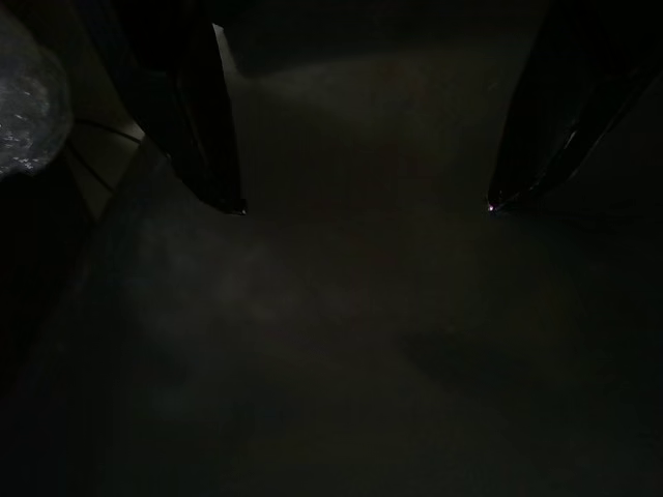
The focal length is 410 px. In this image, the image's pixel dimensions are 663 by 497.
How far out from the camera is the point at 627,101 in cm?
6.8

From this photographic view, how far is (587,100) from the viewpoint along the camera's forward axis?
0.069 meters

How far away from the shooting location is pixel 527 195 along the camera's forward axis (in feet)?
0.309

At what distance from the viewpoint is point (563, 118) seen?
0.075 metres
